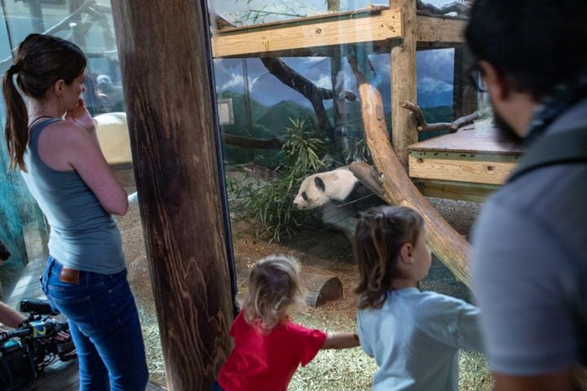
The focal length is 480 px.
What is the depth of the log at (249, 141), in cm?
216.0
